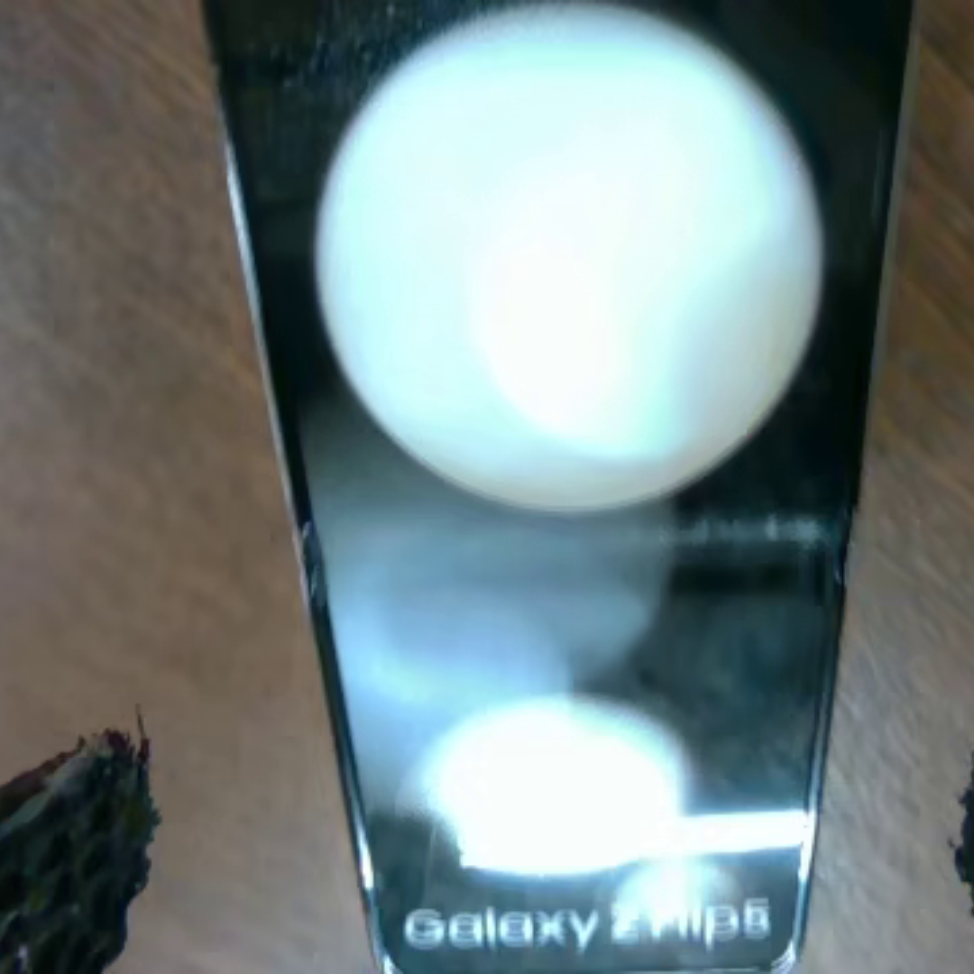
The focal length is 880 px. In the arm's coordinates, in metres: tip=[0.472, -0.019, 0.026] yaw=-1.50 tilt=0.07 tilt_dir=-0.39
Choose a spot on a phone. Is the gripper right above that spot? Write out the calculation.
Phone: at (561, 545)
Spot straight below the gripper: (564, 655)
Error right in the image ≈ 0.000 m
Error up in the image ≈ 0.017 m
Image right, in the arm's axes = (cos(yaw), sin(yaw)) = (cos(-1.50), sin(-1.50)) = (0.071, -0.997)
Image up, in the arm's axes = (-sin(yaw), cos(yaw)) = (0.997, 0.071)
Move = error right · image right + error up · image up = 0.000 · (0.071, -0.997) + 0.017 · (0.997, 0.071) = (0.017, 0.001) m
Goal = tip + move = (0.472, -0.019) + (0.017, 0.001) = (0.489, -0.018) m
Distance to move = √(0.017² + 0.001²) = 0.017 m
Lined up (within 0.02 m)? 0.017 < 0.02, so yes
